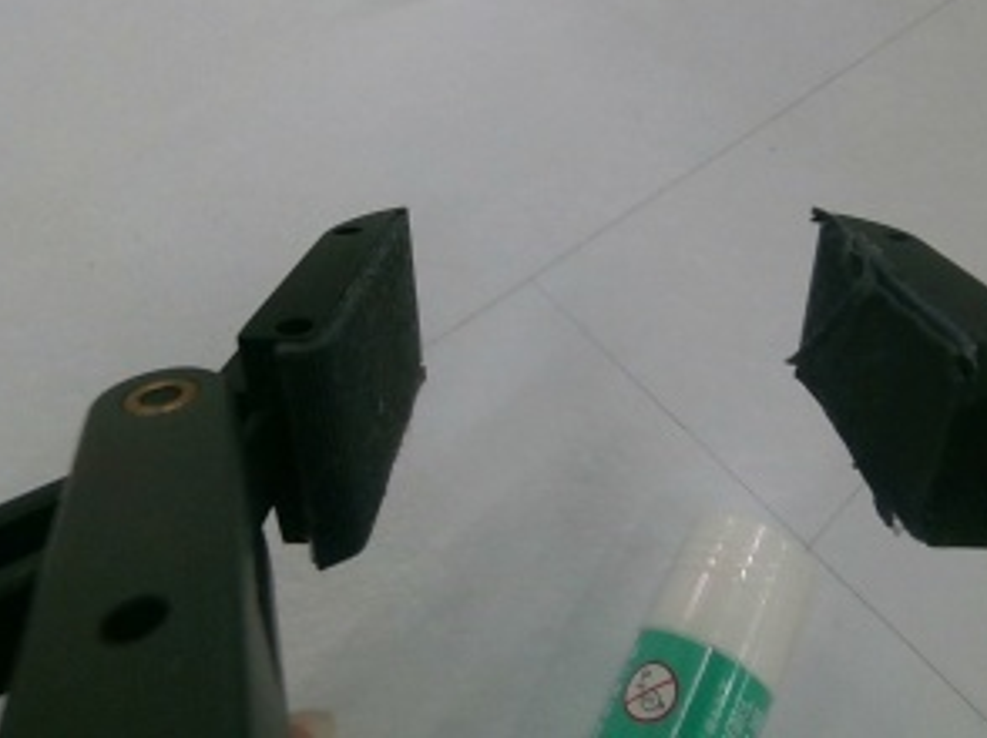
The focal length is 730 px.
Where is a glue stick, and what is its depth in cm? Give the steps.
Position in the image: (716, 628)
Edges: (649, 616), (781, 674)
Apparent size = sqrt((781 - 649)^2 + (674 - 616)^2) = 144 px
Physical size: about 2.4 cm
Distance = focal length * physical size / apparent size = 730 * 2.4 / 144 = 12.2 cm
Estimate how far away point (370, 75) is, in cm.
22.4
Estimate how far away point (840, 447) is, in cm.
17.4
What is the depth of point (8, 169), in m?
0.19
